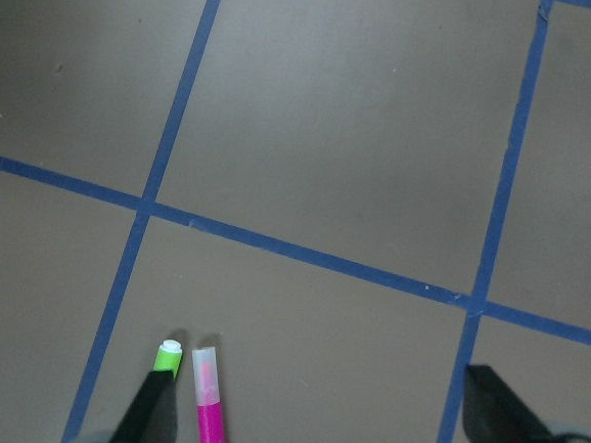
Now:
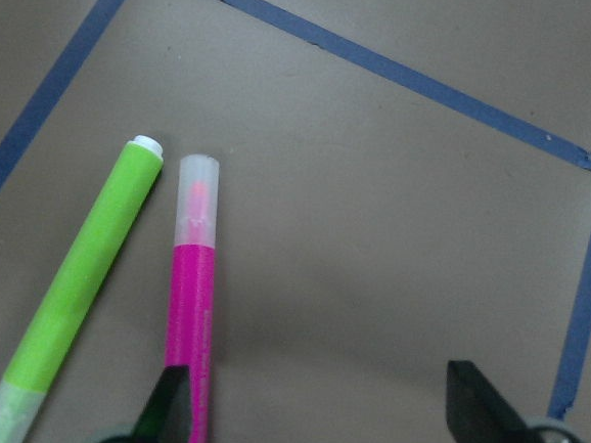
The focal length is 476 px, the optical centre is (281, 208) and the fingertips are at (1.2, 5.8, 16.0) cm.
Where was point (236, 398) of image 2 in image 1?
out of view
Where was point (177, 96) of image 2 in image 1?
[183, 302]
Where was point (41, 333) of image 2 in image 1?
out of view
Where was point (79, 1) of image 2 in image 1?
[114, 250]
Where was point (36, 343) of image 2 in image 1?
out of view
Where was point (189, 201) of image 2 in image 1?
[201, 378]
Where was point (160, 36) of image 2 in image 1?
[166, 263]
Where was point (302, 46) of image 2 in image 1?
[255, 251]
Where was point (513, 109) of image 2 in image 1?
[401, 270]
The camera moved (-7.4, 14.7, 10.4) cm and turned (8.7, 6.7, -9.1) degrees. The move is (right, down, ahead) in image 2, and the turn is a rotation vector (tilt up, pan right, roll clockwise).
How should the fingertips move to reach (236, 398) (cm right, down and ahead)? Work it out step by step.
Same point in image 1: out of view, so can't triangulate
Depth ~ 17.5 cm
Right of the camera = (x - centre x) * depth / focal length = (236 - 281) * 17.5 / 476 = -1.7 cm
Down from the camera = (y - centre y) * depth / focal length = (398 - 208) * 17.5 / 476 = 7.0 cm
Offset = (right, down, depth) - fingertips = (-1.7, 7.0, 17.5) - (1.2, 5.8, 16.0) = (-2.9, 1.2, 1.5) cm
If I closed now, would that point be between the fingertips? maybe
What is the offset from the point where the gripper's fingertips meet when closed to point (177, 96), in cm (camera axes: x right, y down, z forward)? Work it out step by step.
Same point in image 1: (183, 302)
Lens distortion: small
Without the rotation = (183, 302) rotated by (-8.7, -6.7, 9.1) degrees = (97, 362)
Parallax in y = 362 - 96 = 266 px
Pixels from centre = 362 - 208 = 154 px
Depth = (focal length * move down - pixels from centre * move ahead) / parallax = (476 * 14.7 - 154 * 10.4) / 266 = (6997.2 - 1601.6) / 266 = 5395.6 / 266 = 20.3 cm
Right of the camera = (x - centre x) * depth / focal length = (177 - 281) * 20.3 / 476 = -4.4 cm
Down from the camera = (y - centre y) * depth / focal length = (96 - 208) * 20.3 / 476 = -4.8 cm
Offset = (right, down, depth) - fingertips = (-4.4, -4.8, 20.3) - (1.2, 5.8, 16.0) = (-5.6, -10.6, 4.3) cm
If I closed now, would that point be between the fingertips? no
